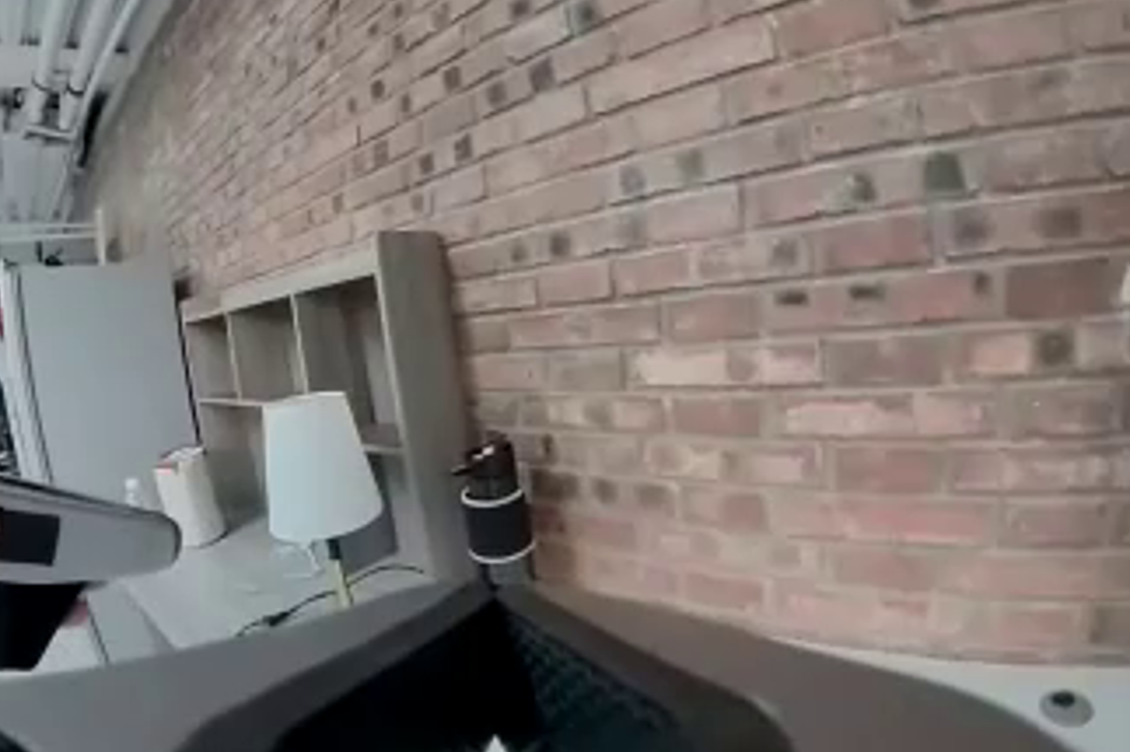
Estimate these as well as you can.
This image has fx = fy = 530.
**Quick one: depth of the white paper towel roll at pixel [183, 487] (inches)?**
About 43 inches.

